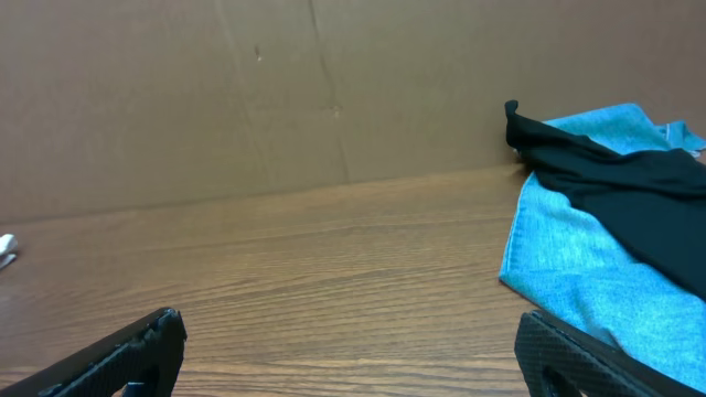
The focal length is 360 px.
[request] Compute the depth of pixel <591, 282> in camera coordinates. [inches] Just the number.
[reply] 12.0
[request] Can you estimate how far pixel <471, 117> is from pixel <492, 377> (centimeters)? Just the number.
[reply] 41.0
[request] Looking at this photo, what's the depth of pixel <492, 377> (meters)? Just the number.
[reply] 0.269
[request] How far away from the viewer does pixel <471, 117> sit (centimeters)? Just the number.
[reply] 57.1
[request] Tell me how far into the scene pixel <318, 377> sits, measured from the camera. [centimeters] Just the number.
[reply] 29.8
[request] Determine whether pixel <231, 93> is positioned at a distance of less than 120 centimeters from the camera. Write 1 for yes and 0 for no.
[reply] 1
